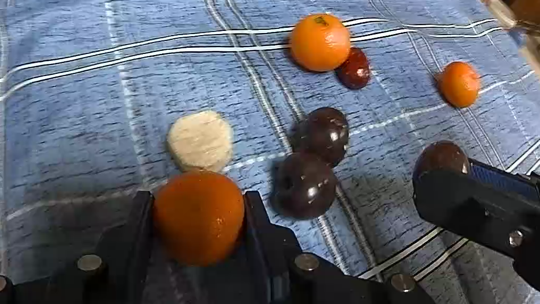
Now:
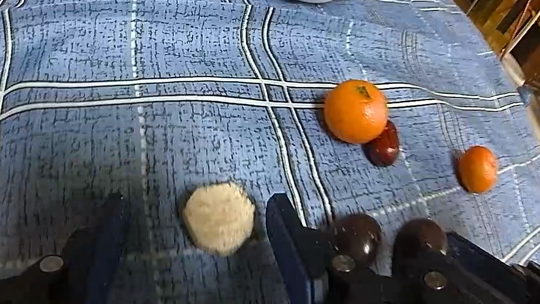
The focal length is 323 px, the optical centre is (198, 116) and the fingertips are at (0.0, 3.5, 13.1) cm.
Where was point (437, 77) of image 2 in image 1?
[407, 11]
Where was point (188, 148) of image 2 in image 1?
[167, 91]
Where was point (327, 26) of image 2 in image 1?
out of view
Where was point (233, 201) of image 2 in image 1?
[211, 123]
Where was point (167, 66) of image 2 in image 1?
[142, 33]
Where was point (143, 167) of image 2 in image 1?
[129, 111]
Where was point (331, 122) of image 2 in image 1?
[298, 56]
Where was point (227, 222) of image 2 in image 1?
[207, 141]
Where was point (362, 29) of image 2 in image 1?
out of view
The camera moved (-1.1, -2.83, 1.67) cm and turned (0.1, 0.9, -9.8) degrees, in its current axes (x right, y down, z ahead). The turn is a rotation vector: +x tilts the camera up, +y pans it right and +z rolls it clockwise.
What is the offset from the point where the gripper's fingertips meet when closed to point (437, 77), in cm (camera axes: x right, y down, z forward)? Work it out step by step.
Same point in image 1: (407, 11)
Lens distortion: too large to triangulate
Depth by eye ~ 23.2 cm
Right of the camera ~ 21.7 cm
Down from the camera ~ -3.5 cm
From the fingertips = (right, down, depth) - fingertips = (21.7, -3.5, 23.2) - (0.0, 3.5, 13.1) = (21.7, -7.0, 10.1) cm
Would closing now pinch that exact spot? no
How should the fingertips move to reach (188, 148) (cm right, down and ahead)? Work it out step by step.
Same point in image 1: (167, 91)
Lens distortion: small
Without the rotation = (167, 91) rotated by (-0.1, -0.9, 9.8) degrees = (167, 86)
Shift in y = 86 - 148 = -62 px
Pixels from centre = 86 - 116 = -30 px
Depth = (focal length * move down - pixels from centre * move ahead) / shift = (323 * (-2.83) - (-30) * 1.67) / (-62) = (-914.09 - (-50.1)) / (-62) = -863.99 / (-62) = 13.9 cm
Right of the camera = (x - centre x) * depth / focal length = (188 - 198) * 13.9 / 323 = -0.4 cm
Down from the camera = (y - centre y) * depth / focal length = (148 - 116) * 13.9 / 323 = 1.4 cm
From the fingertips = (right, down, depth) - fingertips = (-0.4, 1.4, 13.9) - (0.0, 3.5, 13.1) = (-0.4, -2.1, 0.8) cm
Would closing now pinch that exact spot? no
